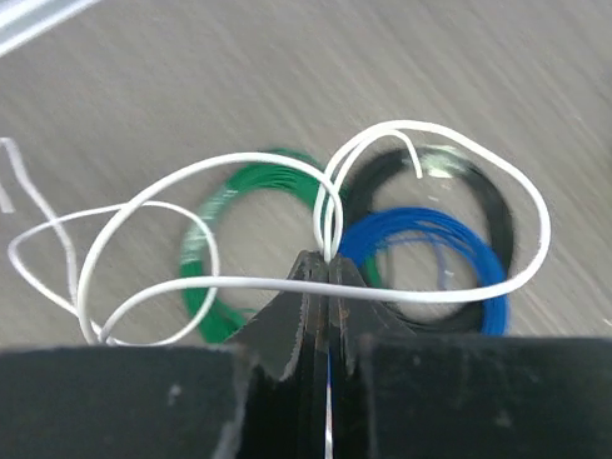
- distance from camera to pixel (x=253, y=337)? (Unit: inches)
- around 3.4 in
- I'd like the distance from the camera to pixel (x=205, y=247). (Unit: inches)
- around 12.1 in
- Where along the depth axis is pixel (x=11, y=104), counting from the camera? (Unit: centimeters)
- around 29.4 cm
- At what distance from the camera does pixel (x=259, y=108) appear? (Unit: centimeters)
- around 33.1 cm
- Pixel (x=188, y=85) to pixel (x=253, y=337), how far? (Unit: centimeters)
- around 26.9 cm
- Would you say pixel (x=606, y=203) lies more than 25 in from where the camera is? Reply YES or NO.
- NO
